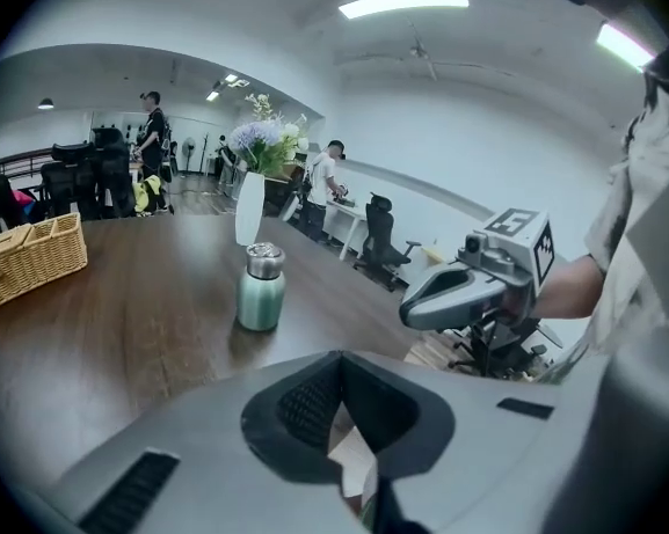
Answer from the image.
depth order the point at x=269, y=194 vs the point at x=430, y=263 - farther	the point at x=269, y=194
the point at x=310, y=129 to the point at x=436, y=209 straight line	282cm
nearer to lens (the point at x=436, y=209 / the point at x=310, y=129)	the point at x=436, y=209
